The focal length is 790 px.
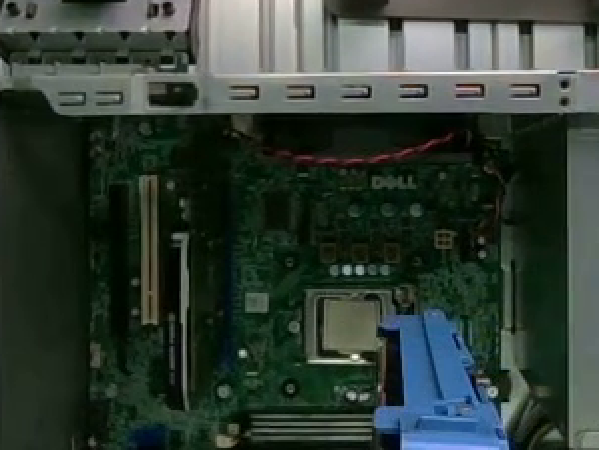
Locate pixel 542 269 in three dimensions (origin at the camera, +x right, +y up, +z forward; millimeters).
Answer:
(120, -22, 380)

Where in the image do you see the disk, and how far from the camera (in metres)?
(442, 433), 0.134 metres

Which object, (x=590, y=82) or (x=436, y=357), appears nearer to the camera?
(x=436, y=357)

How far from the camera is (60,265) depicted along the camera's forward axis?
0.43 meters

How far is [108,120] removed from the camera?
18.72 inches

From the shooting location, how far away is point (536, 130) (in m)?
0.38

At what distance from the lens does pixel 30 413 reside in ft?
1.28

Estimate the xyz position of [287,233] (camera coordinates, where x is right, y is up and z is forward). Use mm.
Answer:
(-6, -5, 468)

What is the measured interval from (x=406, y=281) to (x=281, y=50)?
15.8 centimetres

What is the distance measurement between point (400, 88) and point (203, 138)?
0.19 m

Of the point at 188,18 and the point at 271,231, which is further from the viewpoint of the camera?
the point at 271,231

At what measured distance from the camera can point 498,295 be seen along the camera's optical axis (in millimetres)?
456

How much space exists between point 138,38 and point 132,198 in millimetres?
141

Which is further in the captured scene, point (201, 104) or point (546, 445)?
point (546, 445)

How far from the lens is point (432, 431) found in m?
0.14

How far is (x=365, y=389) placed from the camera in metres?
0.47

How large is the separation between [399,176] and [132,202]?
0.16 metres

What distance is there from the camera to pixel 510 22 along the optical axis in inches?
18.07
